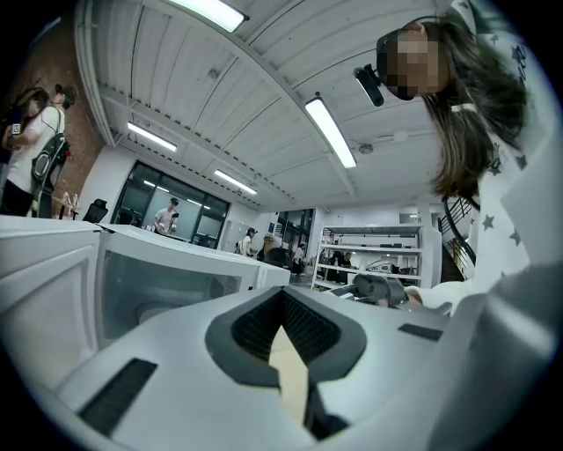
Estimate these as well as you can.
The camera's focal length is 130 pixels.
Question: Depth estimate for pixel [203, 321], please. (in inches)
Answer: About 2.1 in.

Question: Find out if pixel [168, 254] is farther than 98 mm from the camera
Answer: Yes

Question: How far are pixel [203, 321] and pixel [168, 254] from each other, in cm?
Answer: Somewhere around 20.9 cm.

